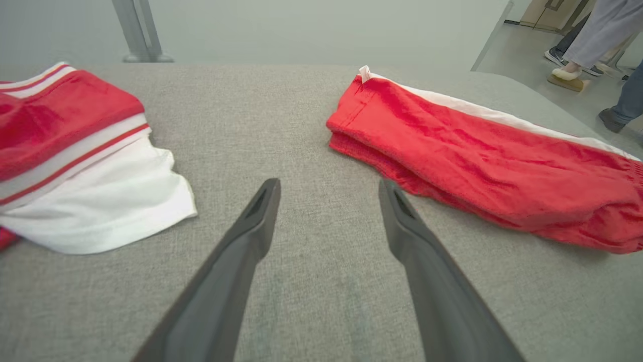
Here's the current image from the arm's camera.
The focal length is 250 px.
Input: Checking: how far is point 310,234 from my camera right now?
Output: 16.4 centimetres.
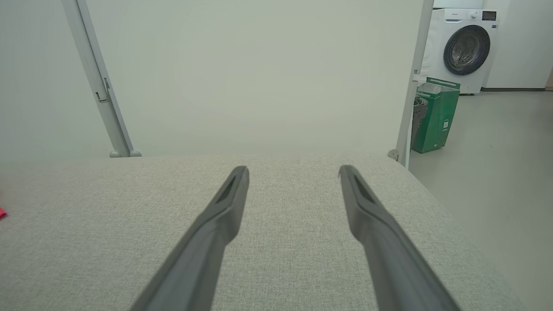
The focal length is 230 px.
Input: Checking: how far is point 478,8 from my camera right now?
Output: 239.5 centimetres.
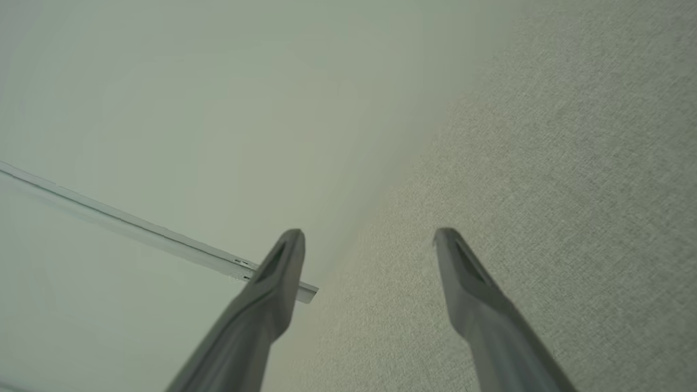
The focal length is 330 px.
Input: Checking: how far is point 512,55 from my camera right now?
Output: 33.0 centimetres.
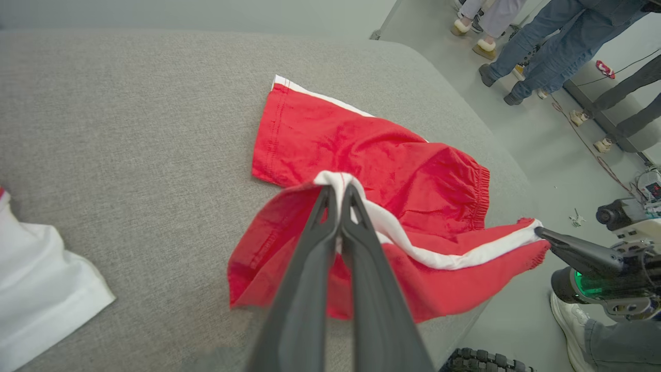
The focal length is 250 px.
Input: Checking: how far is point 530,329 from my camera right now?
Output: 67.8 centimetres.
